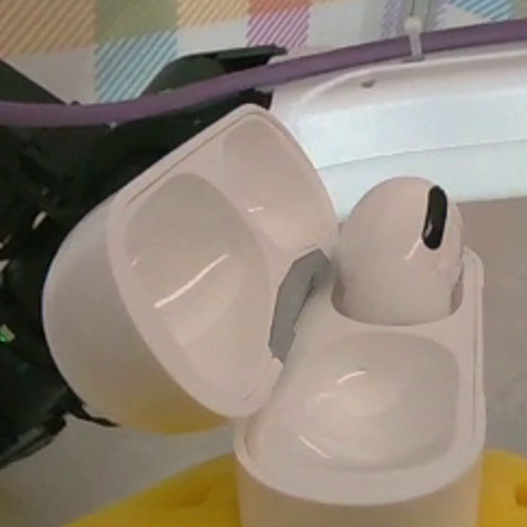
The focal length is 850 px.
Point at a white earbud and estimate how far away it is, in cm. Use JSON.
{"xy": [400, 251], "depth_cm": 9.3}
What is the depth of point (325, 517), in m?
0.062
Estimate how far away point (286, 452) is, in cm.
6.7
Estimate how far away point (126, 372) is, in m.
0.065
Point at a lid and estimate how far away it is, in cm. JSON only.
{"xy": [180, 284], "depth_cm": 7.4}
